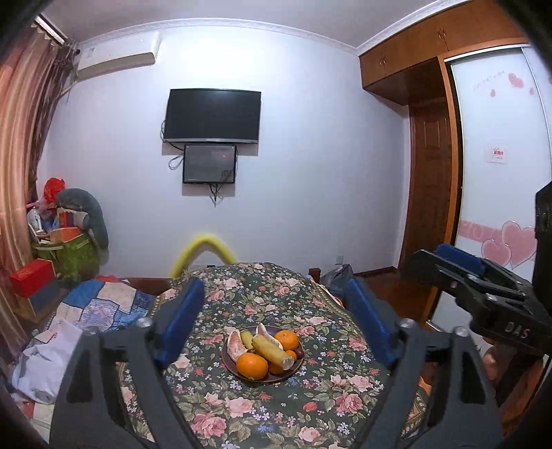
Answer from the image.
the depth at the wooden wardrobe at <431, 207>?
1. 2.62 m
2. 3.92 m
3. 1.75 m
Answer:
3. 1.75 m
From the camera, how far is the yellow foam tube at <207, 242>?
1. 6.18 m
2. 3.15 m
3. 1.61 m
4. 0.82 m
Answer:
3. 1.61 m
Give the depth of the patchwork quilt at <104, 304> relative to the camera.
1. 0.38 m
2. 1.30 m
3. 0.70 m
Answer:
3. 0.70 m
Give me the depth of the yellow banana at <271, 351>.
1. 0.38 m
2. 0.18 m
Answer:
1. 0.38 m
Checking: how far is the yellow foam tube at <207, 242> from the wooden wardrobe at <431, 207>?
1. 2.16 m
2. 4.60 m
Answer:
1. 2.16 m
